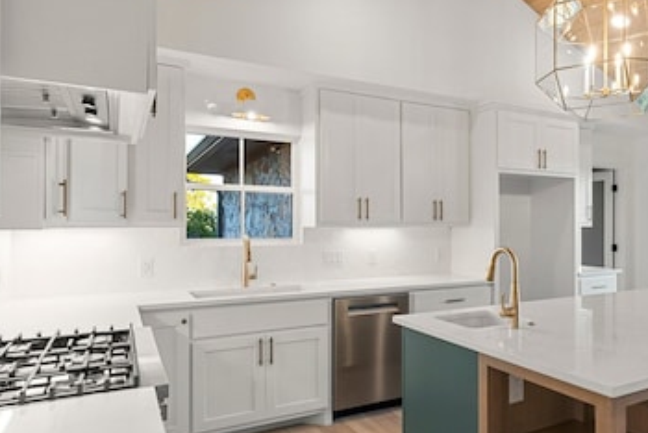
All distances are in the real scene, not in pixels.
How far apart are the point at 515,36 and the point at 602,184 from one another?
8.21 feet

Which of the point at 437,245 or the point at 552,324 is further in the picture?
the point at 437,245

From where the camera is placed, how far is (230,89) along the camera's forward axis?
152 inches

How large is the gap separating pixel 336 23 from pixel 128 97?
7.73ft

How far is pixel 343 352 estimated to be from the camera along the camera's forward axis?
3.50m

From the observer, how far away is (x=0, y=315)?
279cm

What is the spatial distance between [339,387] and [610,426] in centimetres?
232

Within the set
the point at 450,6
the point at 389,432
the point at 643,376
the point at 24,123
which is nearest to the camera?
the point at 643,376

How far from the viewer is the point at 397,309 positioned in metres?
3.62

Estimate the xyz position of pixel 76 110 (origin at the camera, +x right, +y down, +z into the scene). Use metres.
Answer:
(-0.75, -0.33, 1.84)

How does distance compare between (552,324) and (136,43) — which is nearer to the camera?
(136,43)

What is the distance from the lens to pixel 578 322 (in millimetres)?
2102

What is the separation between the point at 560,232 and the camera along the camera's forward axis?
441cm

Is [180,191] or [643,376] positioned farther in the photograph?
[180,191]

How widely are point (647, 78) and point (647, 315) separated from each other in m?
1.08

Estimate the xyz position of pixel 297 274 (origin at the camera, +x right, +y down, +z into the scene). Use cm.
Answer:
(-16, 44, 401)

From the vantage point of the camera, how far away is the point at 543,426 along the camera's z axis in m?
2.00

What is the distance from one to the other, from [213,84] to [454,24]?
1879 millimetres

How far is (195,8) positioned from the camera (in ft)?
10.9

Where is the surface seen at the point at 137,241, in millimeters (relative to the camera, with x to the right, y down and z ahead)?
(-1148, 167, 3644)

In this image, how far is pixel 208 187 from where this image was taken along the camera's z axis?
12.6 feet

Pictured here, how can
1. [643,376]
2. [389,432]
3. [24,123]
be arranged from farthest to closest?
[389,432] → [24,123] → [643,376]

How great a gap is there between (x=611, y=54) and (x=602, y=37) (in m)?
0.08
